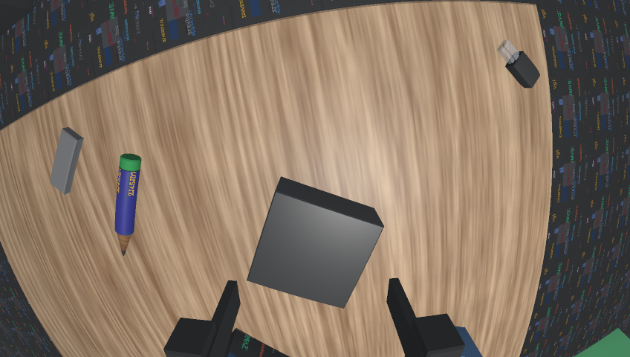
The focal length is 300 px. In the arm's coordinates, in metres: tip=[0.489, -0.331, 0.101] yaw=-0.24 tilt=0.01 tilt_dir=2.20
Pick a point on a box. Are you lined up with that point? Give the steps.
Box: pixel (314, 244)
Going straight down, the gripper lands at: (312, 246)
Offset right in the picture ≈ 0.001 m
Offset up in the picture ≈ 0.001 m
Picture right, in the arm's axes = (cos(yaw), sin(yaw)) = (cos(-0.24), sin(-0.24)) = (0.971, -0.238)
Picture up, in the arm's axes = (-sin(yaw), cos(yaw)) = (0.238, 0.971)
Move = offset right × picture right + offset up × picture up = 0.001 × (0.971, -0.238) + 0.001 × (0.238, 0.971) = (0.001, 0.001) m
New position = tip + move = (0.489, -0.331) + (0.001, 0.001) = (0.490, -0.330) m
Length of the move = √(0.001² + 0.001²) = 0.001 m
Lined up (within 0.02 m)? 0.001 < 0.02, so yes
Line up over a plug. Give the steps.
Plug: pixel (518, 65)
Going straight down, the gripper lands at: (312, 246)
Offset right in the picture ≈ 0.158 m
Offset up in the picture ≈ 0.125 m
Picture right, in the arm's axes = (cos(yaw), sin(yaw)) = (cos(-0.24), sin(-0.24)) = (0.971, -0.238)
Picture up, in the arm's axes = (-sin(yaw), cos(yaw)) = (0.238, 0.971)
Move = offset right × picture right + offset up × picture up = 0.158 × (0.971, -0.238) + 0.125 × (0.238, 0.971) = (0.183, 0.084) m
New position = tip + move = (0.489, -0.331) + (0.183, 0.084) = (0.672, -0.247) m
Length of the move = √(0.183² + 0.084²) = 0.201 m
Lined up already (within 0.02 m)? 0.201 ≥ 0.02, so no
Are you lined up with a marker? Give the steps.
Marker: pixel (126, 198)
Going straight down, the gripper lands at: (312, 246)
Offset right in the picture ≈ -0.145 m
Offset up in the picture ≈ 0.027 m
Picture right, in the arm's axes = (cos(yaw), sin(yaw)) = (cos(-0.24), sin(-0.24)) = (0.971, -0.238)
Picture up, in the arm's axes = (-sin(yaw), cos(yaw)) = (0.238, 0.971)
Move = offset right × picture right + offset up × picture up = -0.145 × (0.971, -0.238) + 0.027 × (0.238, 0.971) = (-0.134, 0.061) m
New position = tip + move = (0.489, -0.331) + (-0.134, 0.061) = (0.355, -0.270) m
Length of the move = √((-0.134)² + 0.061²) = 0.147 m
Lined up (within 0.02 m)? 0.147 ≥ 0.02, so no
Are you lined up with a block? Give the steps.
Block: pixel (66, 160)
Going straight down, the gripper lands at: (312, 246)
Offset right in the picture ≈ -0.211 m
Offset up in the picture ≈ 0.059 m
Picture right, in the arm's axes = (cos(yaw), sin(yaw)) = (cos(-0.24), sin(-0.24)) = (0.971, -0.238)
Picture up, in the arm's axes = (-sin(yaw), cos(yaw)) = (0.238, 0.971)
Move = offset right × picture right + offset up × picture up = -0.211 × (0.971, -0.238) + 0.059 × (0.238, 0.971) = (-0.191, 0.108) m
New position = tip + move = (0.489, -0.331) + (-0.191, 0.108) = (0.298, -0.223) m
Length of the move = √((-0.191)² + 0.108²) = 0.219 m
Lined up (within 0.02 m)? 0.219 ≥ 0.02, so no
